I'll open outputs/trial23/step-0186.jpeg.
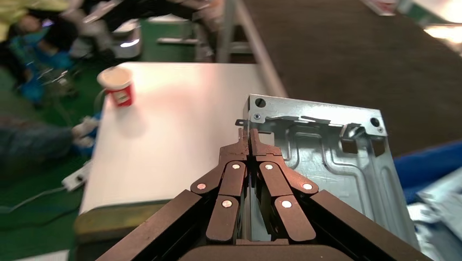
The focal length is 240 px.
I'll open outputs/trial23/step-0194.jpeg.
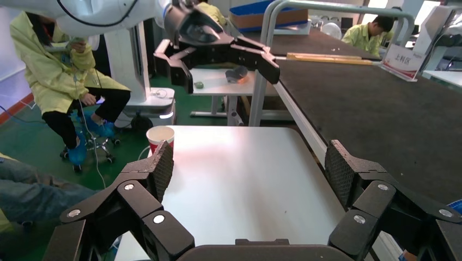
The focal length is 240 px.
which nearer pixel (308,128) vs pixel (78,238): pixel (78,238)
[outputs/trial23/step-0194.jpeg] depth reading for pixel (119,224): 97 mm
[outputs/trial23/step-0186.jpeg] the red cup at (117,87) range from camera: 661 mm
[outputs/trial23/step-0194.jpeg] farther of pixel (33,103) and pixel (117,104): pixel (33,103)
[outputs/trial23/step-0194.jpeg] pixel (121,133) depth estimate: 2292 mm
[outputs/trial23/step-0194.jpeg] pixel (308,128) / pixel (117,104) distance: 1646 mm
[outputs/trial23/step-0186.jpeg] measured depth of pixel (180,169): 607 mm
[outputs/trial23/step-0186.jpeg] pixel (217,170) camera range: 113 mm
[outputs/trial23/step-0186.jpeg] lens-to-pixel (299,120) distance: 165 mm
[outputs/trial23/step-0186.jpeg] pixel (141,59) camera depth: 2241 mm
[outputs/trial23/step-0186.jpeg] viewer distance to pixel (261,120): 158 mm
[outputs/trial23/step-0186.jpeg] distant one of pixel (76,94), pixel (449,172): pixel (76,94)
